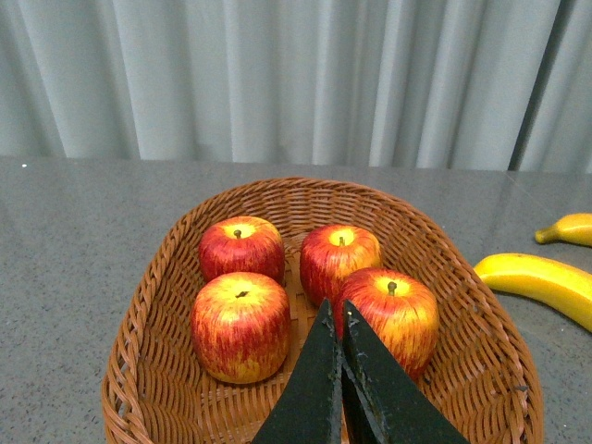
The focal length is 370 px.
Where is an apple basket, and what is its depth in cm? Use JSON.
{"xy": [479, 379], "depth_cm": 21.9}
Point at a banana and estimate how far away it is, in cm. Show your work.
Position in the image: (548, 281)
Endpoints: (533, 298), (550, 259)
Apparent size = √((550 − 533)² + (298 − 259)²) = 43 px
Physical size ≈ 4.0 cm
Depth = focal length × physical size ÷ apparent size = 370 × 4.0 ÷ 43 = 34.4 cm
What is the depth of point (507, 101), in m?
0.585
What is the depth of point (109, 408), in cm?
17.5
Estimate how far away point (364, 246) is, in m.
0.284
